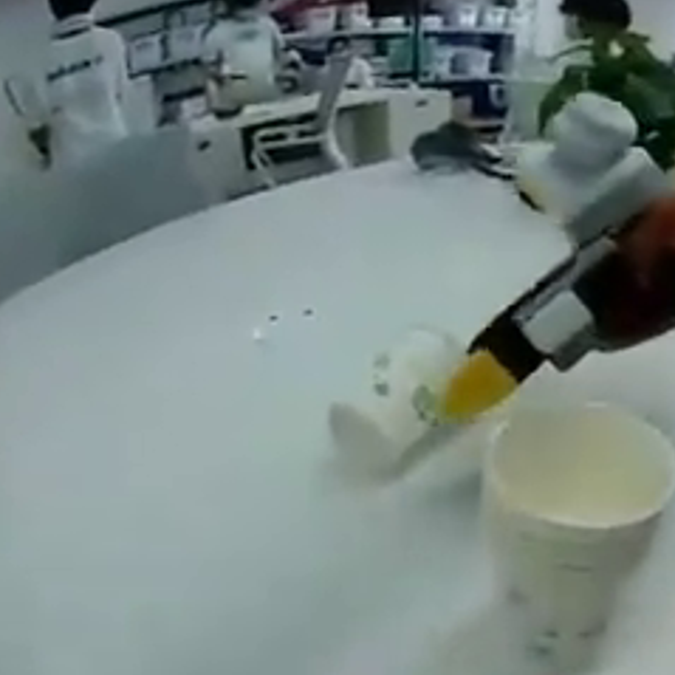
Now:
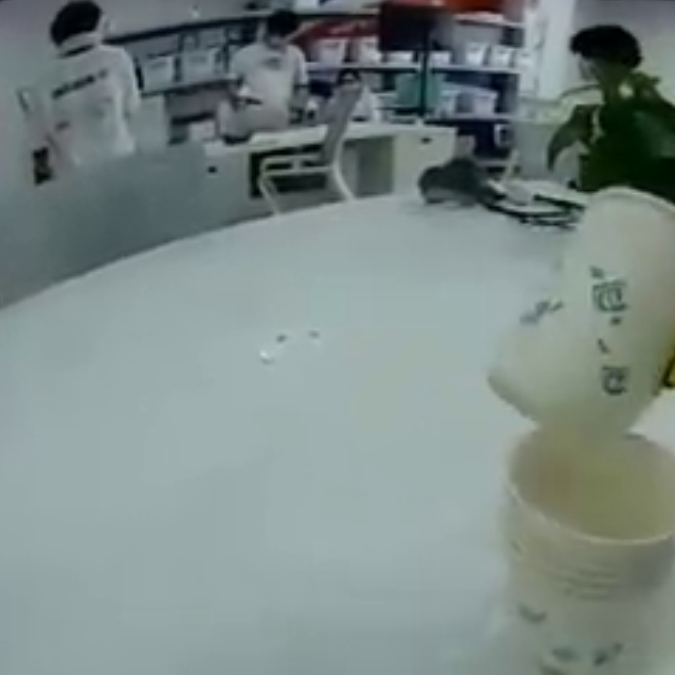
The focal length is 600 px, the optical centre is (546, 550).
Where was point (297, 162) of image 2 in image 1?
[292, 132]
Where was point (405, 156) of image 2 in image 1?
[400, 121]
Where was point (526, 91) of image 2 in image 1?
[522, 50]
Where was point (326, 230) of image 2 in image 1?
[319, 203]
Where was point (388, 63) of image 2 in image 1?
[379, 29]
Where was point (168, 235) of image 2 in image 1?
[160, 218]
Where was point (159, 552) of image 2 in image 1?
[161, 542]
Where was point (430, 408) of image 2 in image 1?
hidden
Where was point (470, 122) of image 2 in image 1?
[465, 83]
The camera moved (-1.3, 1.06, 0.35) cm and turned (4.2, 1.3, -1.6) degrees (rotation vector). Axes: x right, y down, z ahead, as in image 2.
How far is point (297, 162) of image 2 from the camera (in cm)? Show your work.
In image 1: (292, 132)
Lens distortion: too large to triangulate
Depth ≈ 219.9 cm
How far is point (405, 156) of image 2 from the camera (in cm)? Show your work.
In image 1: (400, 121)
Lens distortion: too large to triangulate
Depth ≈ 267.5 cm
